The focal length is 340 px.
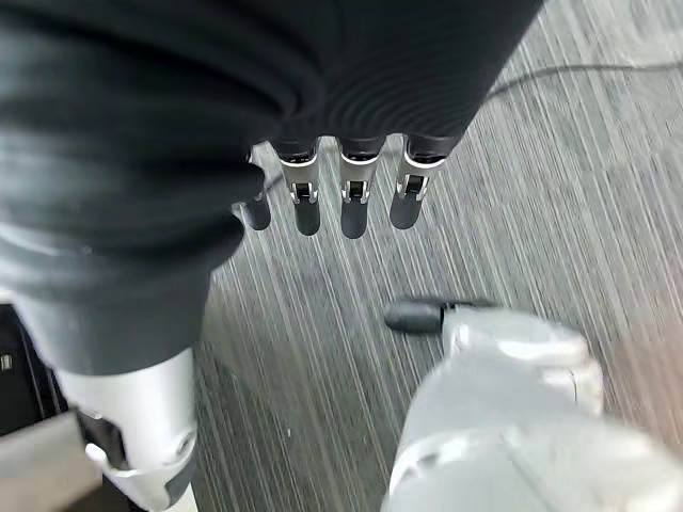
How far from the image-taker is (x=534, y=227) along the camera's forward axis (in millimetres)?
589

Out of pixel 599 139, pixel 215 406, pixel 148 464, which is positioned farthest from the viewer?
pixel 215 406

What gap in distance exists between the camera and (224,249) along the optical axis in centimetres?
7.0

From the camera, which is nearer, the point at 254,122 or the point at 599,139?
the point at 254,122

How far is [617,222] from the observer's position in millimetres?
572

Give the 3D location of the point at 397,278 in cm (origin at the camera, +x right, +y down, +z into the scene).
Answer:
(13.8, 1.2, 63.7)

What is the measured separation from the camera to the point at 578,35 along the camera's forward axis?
57.8cm

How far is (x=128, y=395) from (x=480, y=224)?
631mm

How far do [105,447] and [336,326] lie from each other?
1.964 feet

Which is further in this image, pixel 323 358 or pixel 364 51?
pixel 323 358

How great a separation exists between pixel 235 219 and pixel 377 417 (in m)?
0.67

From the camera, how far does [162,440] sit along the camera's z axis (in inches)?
3.22

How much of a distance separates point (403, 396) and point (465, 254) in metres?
0.29

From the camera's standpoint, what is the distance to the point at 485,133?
0.60 meters

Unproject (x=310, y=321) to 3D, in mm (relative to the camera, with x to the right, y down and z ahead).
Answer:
(-30, 99, 681)

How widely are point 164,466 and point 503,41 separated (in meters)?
0.12

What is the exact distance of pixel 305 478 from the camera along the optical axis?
0.71m

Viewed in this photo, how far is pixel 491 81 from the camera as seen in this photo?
0.08 meters

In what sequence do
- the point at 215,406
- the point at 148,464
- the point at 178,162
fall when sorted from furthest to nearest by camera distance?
the point at 215,406, the point at 148,464, the point at 178,162

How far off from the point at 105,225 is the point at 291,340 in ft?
2.16

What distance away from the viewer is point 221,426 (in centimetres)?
74.1

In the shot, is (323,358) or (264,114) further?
(323,358)

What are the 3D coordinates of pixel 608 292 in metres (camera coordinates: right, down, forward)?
(0.486, 0.034, 0.575)
